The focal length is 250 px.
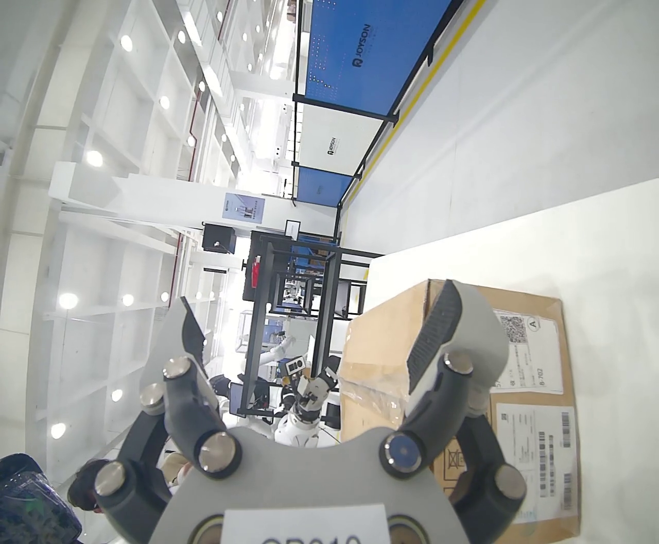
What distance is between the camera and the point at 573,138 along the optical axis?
77.0 cm

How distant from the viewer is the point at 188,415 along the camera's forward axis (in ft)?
0.21

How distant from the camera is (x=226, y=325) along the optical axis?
546.2 centimetres

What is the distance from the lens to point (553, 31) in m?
0.84

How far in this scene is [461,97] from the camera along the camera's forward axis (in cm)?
148.5

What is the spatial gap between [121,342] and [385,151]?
509.2 centimetres

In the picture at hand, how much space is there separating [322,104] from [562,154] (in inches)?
95.52

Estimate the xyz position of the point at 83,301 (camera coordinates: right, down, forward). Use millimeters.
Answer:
(-3531, 360, 3472)

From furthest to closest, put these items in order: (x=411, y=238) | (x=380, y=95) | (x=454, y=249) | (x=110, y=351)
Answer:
(x=110, y=351) → (x=380, y=95) → (x=411, y=238) → (x=454, y=249)

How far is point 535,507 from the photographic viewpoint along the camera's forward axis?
0.660 feet

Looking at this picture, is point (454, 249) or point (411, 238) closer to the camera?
point (454, 249)

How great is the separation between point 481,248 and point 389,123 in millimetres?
3014

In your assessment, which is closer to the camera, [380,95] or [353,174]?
[380,95]

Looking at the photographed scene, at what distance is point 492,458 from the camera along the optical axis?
2.84 inches

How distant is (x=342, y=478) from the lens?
0.05 m

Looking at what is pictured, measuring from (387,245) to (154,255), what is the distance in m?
4.65

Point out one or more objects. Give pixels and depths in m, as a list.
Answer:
- box (520, 371): 0.230 m

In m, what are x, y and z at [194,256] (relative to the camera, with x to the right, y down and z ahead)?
(-2.762, -0.390, 5.204)
